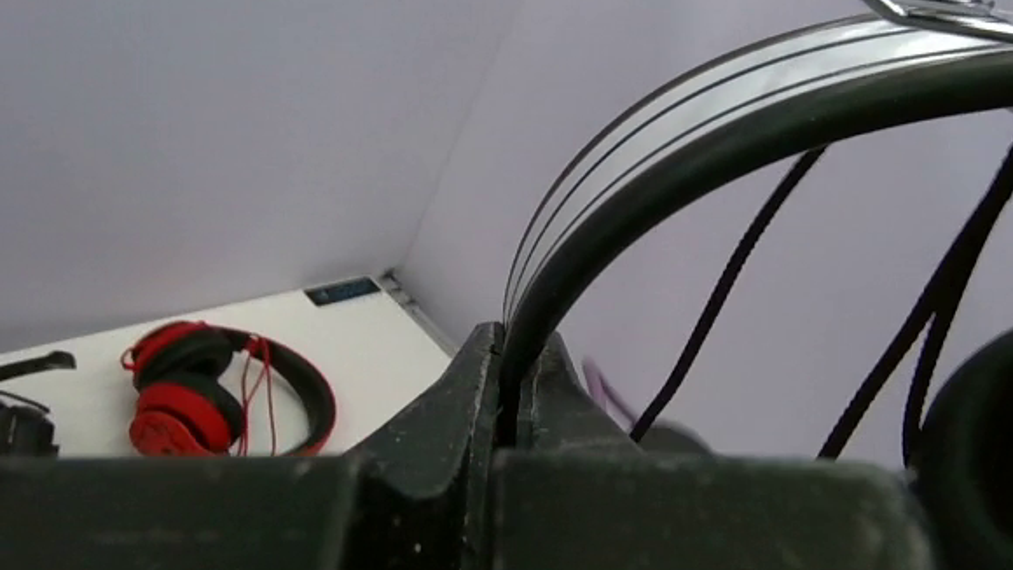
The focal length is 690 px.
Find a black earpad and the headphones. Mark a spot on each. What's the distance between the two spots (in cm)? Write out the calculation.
Black earpad: pixel (203, 352), depth ~ 63.0 cm
Headphones: pixel (187, 417), depth ~ 57.2 cm
Offset in the image plane ~ 5.0 cm
Depth offset = 63.0 - 57.2 = 5.8 cm
Total distance = sqrt(offset in the image plane**2 + depth offset**2) = sqrt(5.0**2 + 5.8**2) = 7.7 cm
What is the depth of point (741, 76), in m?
0.09
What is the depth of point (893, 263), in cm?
65.5
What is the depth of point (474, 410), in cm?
9.5
